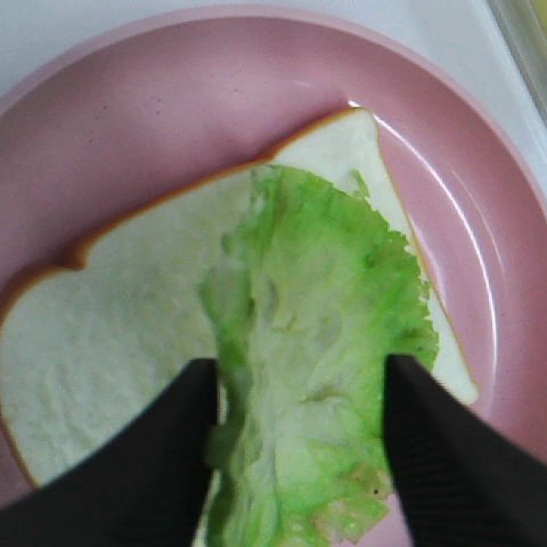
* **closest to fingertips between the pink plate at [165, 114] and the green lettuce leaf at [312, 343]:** the green lettuce leaf
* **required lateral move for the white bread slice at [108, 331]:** left
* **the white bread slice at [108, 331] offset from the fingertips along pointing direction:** 3 cm
